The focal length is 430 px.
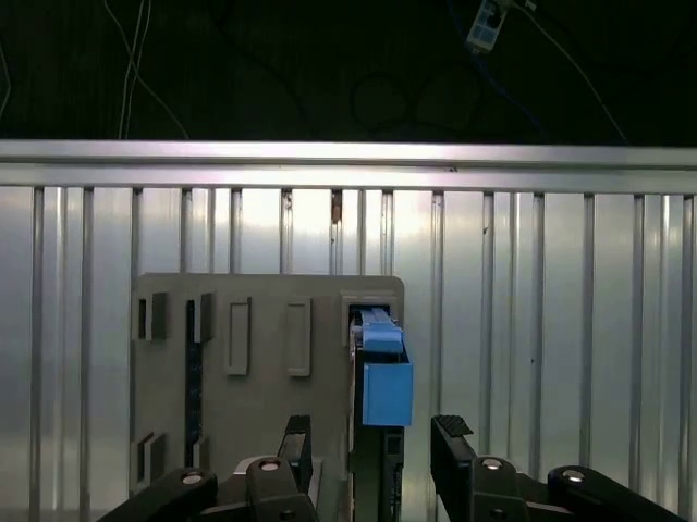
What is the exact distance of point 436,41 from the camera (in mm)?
1156

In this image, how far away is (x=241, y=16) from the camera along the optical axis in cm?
117.2

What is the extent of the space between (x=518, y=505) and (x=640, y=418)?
0.32m

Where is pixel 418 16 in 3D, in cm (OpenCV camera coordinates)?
(19.6, -67.2, 115.5)

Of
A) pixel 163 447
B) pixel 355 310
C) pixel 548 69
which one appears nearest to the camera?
pixel 355 310

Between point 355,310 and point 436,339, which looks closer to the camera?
point 355,310

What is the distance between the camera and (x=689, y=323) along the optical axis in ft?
1.12

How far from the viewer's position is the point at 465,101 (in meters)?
1.16

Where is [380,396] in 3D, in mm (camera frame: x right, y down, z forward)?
(15, 55, 182)

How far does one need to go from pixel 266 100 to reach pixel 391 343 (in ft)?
3.71

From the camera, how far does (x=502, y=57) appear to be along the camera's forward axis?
115.6 centimetres

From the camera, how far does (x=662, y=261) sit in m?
0.34

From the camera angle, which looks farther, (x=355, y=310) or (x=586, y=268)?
(x=586, y=268)

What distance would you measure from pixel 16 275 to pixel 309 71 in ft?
3.26

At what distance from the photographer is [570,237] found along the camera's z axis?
342mm

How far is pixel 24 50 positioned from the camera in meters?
1.20

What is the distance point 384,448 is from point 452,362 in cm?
17.2

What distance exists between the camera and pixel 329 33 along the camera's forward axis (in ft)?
3.81

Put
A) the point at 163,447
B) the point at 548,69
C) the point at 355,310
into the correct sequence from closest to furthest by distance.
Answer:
the point at 355,310, the point at 163,447, the point at 548,69

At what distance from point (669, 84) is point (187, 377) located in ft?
4.66

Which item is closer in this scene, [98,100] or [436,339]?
[436,339]

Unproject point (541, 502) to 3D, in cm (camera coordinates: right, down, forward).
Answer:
(4.8, 5.8, 10.5)

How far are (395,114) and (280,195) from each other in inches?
35.77
